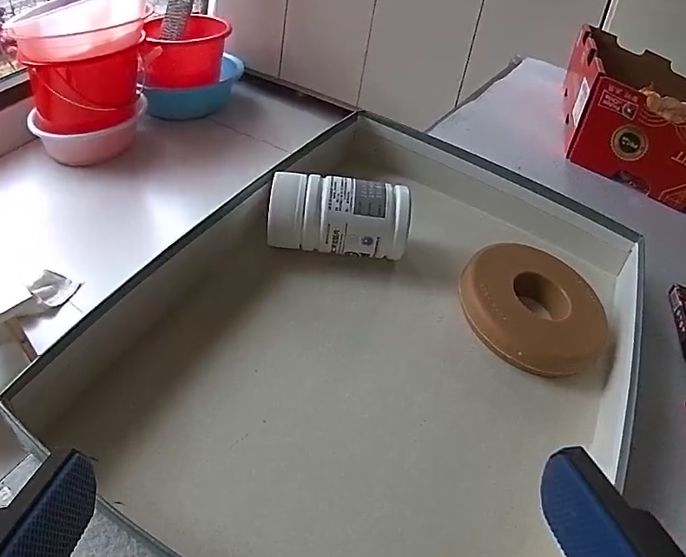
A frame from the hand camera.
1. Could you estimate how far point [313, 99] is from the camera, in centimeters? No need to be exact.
166 cm
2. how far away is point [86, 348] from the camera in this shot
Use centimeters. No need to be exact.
18 cm
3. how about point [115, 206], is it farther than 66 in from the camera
no
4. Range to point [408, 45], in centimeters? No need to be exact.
131 cm
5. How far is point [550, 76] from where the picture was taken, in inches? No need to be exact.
24 in
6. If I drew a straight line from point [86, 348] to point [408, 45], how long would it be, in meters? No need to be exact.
1.33 m
